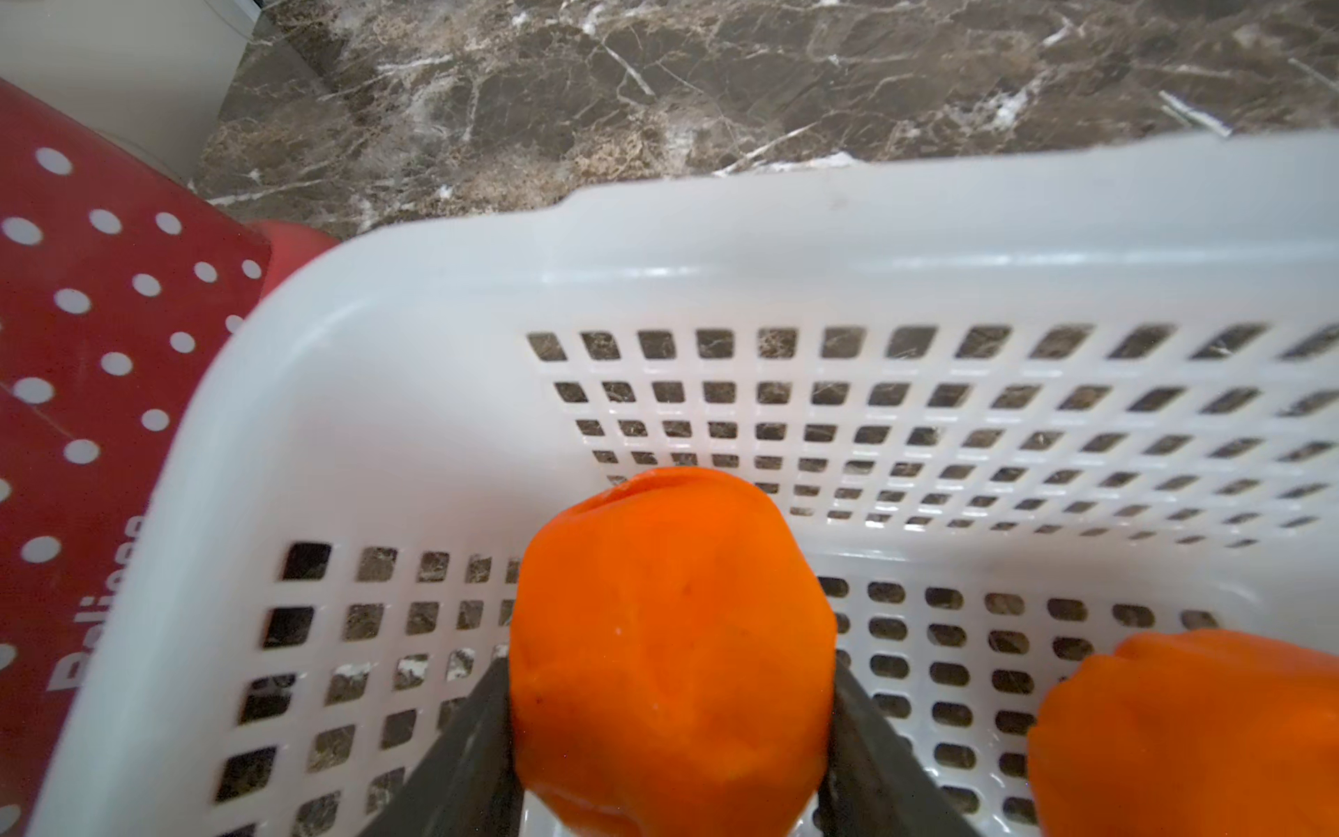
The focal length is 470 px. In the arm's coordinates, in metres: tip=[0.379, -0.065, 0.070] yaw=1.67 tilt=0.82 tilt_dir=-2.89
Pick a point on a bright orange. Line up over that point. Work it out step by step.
Bright orange: pixel (676, 623)
Spot straight below the gripper: (664, 682)
Gap right in the picture ≈ 0.006 m
Gap up in the picture ≈ 0.011 m
Picture right, in the arm's axes = (cos(yaw), sin(yaw)) = (cos(1.67), sin(1.67)) = (-0.099, 0.995)
Picture up, in the arm's axes = (-sin(yaw), cos(yaw)) = (-0.995, -0.099)
Move = gap right * picture right + gap up * picture up = 0.006 * (-0.099, 0.995) + 0.011 * (-0.995, -0.099) = (-0.012, 0.005) m
Goal = tip + move = (0.379, -0.065) + (-0.012, 0.005) = (0.367, -0.060) m
Length of the move = sqrt((-0.012)^2 + 0.005^2) = 0.013 m
Lined up before moving (within 0.02 m)? 0.013 < 0.02, so yes
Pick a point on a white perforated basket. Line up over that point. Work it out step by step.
White perforated basket: pixel (1011, 367)
Spot straight below the gripper: (664, 682)
Gap right in the picture ≈ 0.061 m
Gap up in the picture ≈ 0.046 m
Picture right, in the arm's axes = (cos(yaw), sin(yaw)) = (cos(1.67), sin(1.67)) = (-0.099, 0.995)
Picture up, in the arm's axes = (-sin(yaw), cos(yaw)) = (-0.995, -0.099)
Move = gap right * picture right + gap up * picture up = 0.061 * (-0.099, 0.995) + 0.046 * (-0.995, -0.099) = (-0.052, 0.056) m
Goal = tip + move = (0.379, -0.065) + (-0.052, 0.056) = (0.327, -0.009) m
Length of the move = sqrt((-0.052)^2 + 0.056^2) = 0.076 m
Lined up before moving (within 0.02 m)? 0.076 >= 0.02, so no
